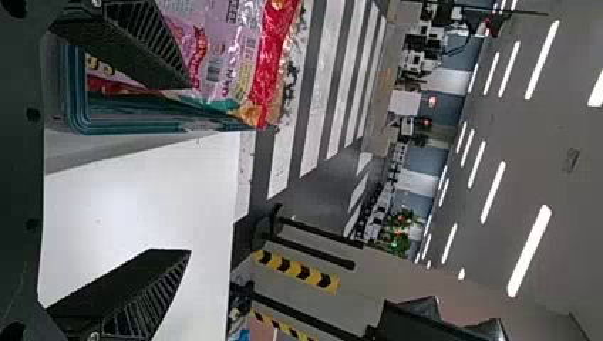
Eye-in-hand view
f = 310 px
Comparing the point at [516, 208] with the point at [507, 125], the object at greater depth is the point at [507, 125].
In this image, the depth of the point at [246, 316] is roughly 2.94 metres.
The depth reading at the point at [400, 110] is 8.50 metres.
